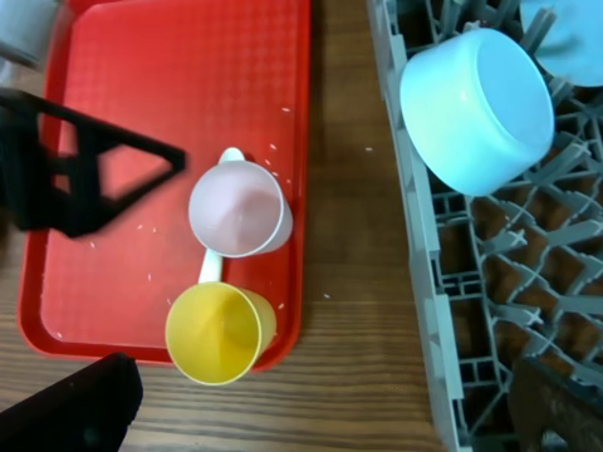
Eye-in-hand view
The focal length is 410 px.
sideways move to the yellow cup:
9.3 cm to the left
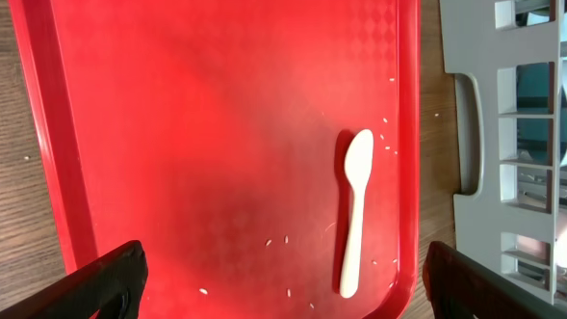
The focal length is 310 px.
sideways move to the spoon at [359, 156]:
6.3 cm to the right
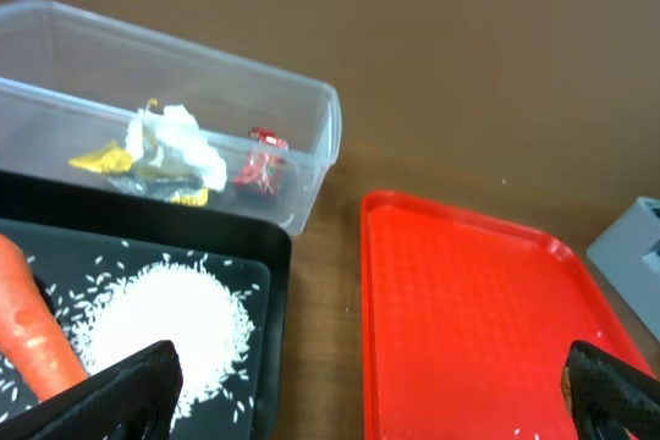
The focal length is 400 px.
sideways move to the black tray at [23, 199]:
26.1 cm to the left
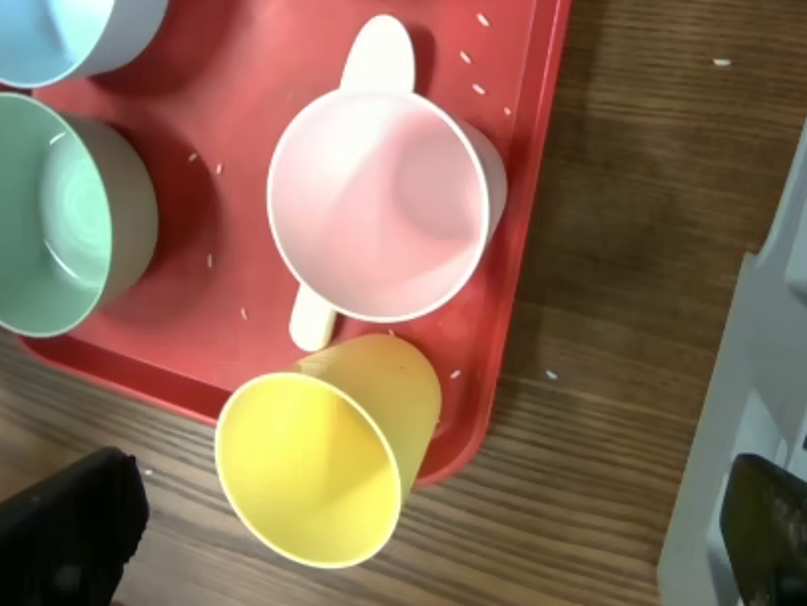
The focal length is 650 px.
sideways move to the yellow cup:
4.7 cm to the left
